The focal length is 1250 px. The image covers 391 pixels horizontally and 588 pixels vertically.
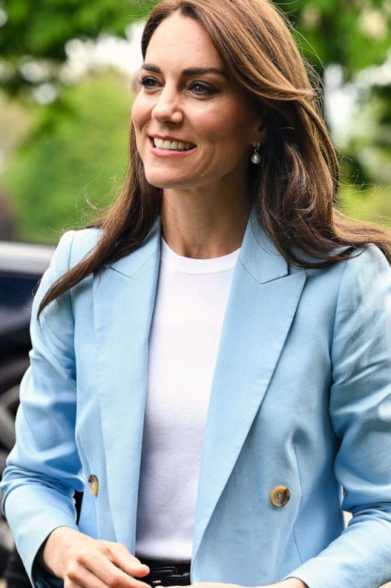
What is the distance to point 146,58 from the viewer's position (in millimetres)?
2414

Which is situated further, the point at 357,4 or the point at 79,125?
the point at 79,125

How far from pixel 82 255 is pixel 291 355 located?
1.66 ft

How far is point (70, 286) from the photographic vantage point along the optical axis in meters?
2.45

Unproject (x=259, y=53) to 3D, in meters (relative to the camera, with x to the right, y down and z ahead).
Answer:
(0.12, -0.45, 2.34)

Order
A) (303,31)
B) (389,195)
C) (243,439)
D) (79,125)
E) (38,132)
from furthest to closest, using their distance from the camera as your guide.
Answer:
(389,195)
(79,125)
(38,132)
(303,31)
(243,439)

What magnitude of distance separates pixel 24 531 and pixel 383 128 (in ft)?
55.0

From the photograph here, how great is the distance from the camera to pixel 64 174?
2697 inches

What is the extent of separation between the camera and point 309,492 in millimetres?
2259

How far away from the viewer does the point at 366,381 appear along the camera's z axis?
7.28 ft

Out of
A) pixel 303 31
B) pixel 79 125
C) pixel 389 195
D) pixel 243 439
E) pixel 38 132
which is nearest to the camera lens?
pixel 243 439

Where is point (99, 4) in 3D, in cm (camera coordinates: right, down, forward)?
(-98, -297, 1287)

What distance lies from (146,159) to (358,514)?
0.77m

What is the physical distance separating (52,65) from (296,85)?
13.0 m

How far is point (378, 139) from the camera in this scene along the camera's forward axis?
19.6m

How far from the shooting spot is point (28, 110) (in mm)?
16923

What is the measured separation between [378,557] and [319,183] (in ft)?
2.39

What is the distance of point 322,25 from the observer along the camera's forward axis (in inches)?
518

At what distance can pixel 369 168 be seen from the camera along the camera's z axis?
1939cm

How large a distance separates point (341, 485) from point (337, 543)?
5.9 inches

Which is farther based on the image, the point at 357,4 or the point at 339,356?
the point at 357,4

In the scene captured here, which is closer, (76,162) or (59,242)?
(59,242)

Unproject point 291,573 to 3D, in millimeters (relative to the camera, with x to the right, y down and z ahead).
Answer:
(166, 484, 2168)
